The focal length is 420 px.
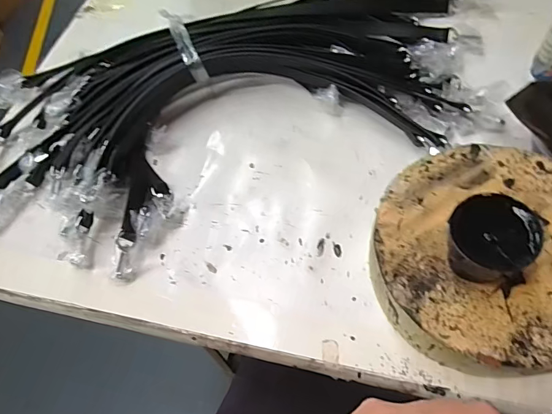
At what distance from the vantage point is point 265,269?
40.6cm

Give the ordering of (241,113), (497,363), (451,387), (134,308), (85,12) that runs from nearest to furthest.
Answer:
(497,363) < (451,387) < (134,308) < (241,113) < (85,12)

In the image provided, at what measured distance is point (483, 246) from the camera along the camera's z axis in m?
0.290

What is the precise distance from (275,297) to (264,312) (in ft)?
0.058

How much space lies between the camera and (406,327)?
0.338 meters

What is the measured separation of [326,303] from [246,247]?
0.327 ft

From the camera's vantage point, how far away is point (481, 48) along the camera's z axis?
518 millimetres

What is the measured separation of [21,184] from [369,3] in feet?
1.564

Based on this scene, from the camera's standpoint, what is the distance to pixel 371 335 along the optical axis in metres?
0.358

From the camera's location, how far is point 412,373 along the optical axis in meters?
0.338

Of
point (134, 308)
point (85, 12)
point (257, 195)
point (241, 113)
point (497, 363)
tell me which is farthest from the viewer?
point (85, 12)

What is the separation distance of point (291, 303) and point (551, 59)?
0.397 meters

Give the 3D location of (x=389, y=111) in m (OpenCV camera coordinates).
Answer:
(0.127, -0.103, 0.468)

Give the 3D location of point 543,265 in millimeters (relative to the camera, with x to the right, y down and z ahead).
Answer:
(212, 47, 319)

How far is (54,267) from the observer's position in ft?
1.431

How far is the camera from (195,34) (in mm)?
509

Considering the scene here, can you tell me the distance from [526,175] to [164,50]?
411mm

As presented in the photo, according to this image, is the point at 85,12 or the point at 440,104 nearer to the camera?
the point at 440,104

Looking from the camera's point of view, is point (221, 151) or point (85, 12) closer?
point (221, 151)

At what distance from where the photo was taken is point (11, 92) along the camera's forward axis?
0.559m

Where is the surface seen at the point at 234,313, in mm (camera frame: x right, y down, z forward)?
(-38, 101, 386)

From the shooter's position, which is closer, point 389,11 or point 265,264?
point 265,264

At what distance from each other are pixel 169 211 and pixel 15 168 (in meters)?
0.193
